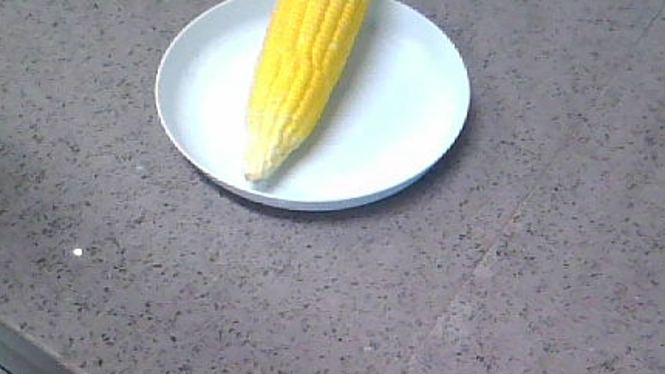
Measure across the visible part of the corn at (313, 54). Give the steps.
Actual size ~ 4.7 cm
Opposite edges: (266, 35), (343, 66)
Size in the image = sqrt((343 - 266)**2 + (66 - 35)**2) = 83 px
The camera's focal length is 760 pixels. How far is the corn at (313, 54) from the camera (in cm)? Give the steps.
Depth = focal length * actual size / size in the image = 760 * 4.7 / 83 = 43.0 cm
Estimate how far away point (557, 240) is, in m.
0.418
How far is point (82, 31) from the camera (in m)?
0.493
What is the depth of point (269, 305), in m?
0.385
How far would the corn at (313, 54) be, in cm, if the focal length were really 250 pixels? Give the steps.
Depth = focal length * actual size / size in the image = 250 * 4.7 / 83 = 14.2 cm
